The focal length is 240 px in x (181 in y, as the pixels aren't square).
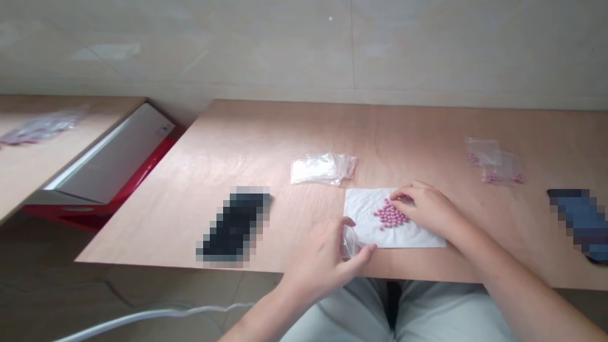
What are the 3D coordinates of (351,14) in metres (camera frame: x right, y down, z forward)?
(0.082, -0.387, 0.390)

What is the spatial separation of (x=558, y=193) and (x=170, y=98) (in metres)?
0.99

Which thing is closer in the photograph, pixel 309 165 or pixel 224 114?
pixel 309 165

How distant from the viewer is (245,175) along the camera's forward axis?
567 mm

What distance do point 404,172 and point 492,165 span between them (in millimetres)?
194

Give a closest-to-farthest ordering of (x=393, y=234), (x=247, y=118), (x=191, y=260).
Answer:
(x=393, y=234) < (x=191, y=260) < (x=247, y=118)

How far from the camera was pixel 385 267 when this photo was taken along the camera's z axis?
0.40 m

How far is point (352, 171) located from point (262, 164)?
0.20m

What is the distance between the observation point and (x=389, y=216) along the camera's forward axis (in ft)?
1.44

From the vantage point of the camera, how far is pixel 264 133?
62.3cm

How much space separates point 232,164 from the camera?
591mm

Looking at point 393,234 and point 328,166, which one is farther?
point 328,166

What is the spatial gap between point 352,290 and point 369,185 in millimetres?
229

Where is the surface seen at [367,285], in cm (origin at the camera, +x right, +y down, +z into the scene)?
(12.2, 27.3, 47.3)

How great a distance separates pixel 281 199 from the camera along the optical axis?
0.52 metres

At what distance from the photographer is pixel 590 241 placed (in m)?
0.32

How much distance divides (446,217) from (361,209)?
159mm

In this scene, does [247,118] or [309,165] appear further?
[247,118]

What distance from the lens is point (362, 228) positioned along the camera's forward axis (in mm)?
443

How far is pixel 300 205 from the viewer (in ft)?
1.64

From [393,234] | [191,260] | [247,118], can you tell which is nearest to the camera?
[393,234]

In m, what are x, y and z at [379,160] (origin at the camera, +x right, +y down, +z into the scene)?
(0.167, -0.028, 0.514)

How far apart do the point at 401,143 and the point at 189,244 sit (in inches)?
18.59
